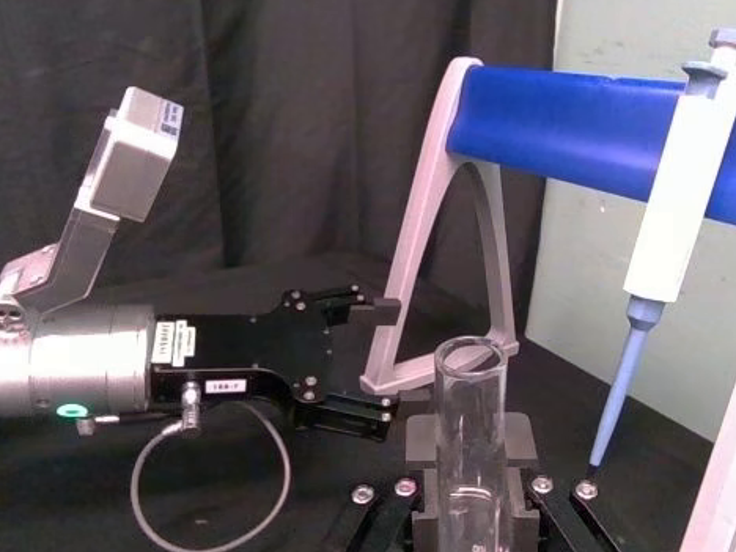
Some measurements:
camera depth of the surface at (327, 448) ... 466 millimeters
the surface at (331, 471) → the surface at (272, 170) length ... 467 millimeters
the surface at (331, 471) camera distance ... 443 millimeters
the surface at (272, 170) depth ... 809 millimeters
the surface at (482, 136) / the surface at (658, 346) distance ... 566 millimeters
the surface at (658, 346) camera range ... 859 millimeters
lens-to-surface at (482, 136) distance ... 448 millimeters
